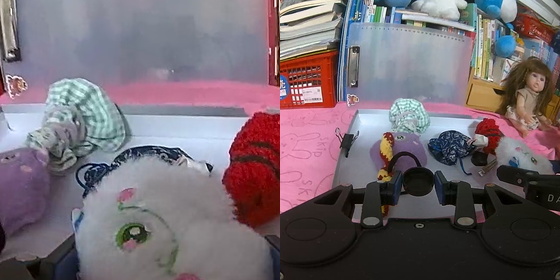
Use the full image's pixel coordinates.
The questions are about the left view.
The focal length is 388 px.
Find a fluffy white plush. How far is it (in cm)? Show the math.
Location: (175, 237)
Endpoints: (77, 255), (268, 244)
Size in pixels = √((268 − 77)² + (255 − 244)²) = 191 px
Actual size ≈ 6.0 cm
Distance = focal length × actual size / size in pixels = 388 × 6.0 / 191 = 12.2 cm
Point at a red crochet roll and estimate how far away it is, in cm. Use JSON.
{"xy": [261, 170], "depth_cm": 24.2}
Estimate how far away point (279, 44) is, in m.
0.400
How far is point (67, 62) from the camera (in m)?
0.440
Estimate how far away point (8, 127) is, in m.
0.382
